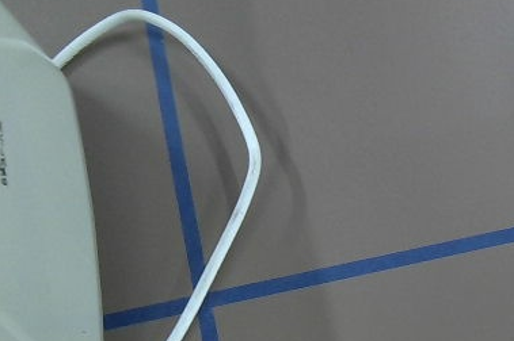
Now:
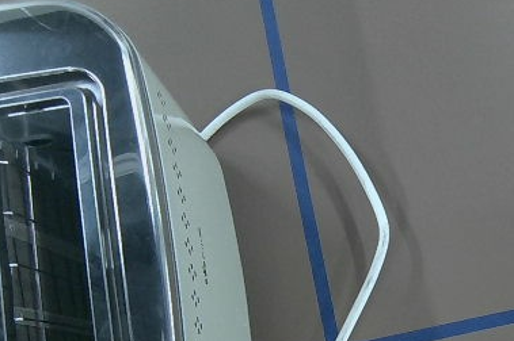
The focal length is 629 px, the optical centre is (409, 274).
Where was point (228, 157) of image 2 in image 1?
[86, 86]
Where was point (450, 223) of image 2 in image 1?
[337, 158]
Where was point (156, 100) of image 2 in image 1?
out of view
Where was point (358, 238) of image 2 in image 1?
[232, 173]
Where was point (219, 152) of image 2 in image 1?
[73, 78]
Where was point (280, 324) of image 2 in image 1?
[139, 268]
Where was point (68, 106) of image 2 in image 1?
out of view
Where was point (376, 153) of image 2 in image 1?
[255, 82]
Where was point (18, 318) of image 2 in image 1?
out of view
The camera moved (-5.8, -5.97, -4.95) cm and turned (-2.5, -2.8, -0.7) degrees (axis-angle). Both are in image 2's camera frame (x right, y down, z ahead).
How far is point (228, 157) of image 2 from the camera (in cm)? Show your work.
In image 1: (86, 86)
Lens distortion: small
With the camera's turn undone = (86, 86) rotated by (2.5, 2.8, 0.7) degrees = (122, 57)
Disparity in x = 122 − 228 = -106 px
Pixels from centre = 122 − 409 = -287 px
Depth = (focal length × move right − pixels from centre × move ahead) / disparity = (629 × (-5.8) − (-287) × (-4.95)) / (-106) = (-3648.2 − 1420.65) / (-106) = -5068.85 / (-106) = 47.8 cm
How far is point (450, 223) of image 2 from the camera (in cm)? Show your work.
In image 1: (337, 158)
Lens distortion: small
With the camera's turn undone = (337, 158) rotated by (2.5, 2.8, 0.7) degrees = (369, 129)
Disparity in y = 129 − 223 = -94 px
Pixels from centre = 129 − 274 = -145 px
Depth = (focal length × move down − pixels from centre × move ahead) / disparity = (629 × (-5.97) − (-145) × (-4.95)) / (-94) = (-3755.13 − 717.75) / (-94) = -4472.88 / (-94) = 47.6 cm
